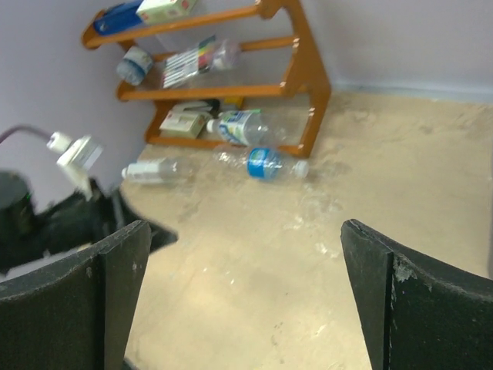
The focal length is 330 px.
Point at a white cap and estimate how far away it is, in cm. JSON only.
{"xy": [300, 169], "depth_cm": 63.8}
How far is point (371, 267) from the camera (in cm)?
11.3
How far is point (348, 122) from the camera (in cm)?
68.8
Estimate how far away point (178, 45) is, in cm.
80.9
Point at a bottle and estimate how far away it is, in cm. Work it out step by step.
Location: (169, 171)
Edge pixels: (159, 159), (159, 183)
Apparent size = 183 − 159 = 24 px
Real size ≈ 6.0 cm
Depth = focal length × real size / apparent size = 330 × 6.0 / 24 = 82.5 cm
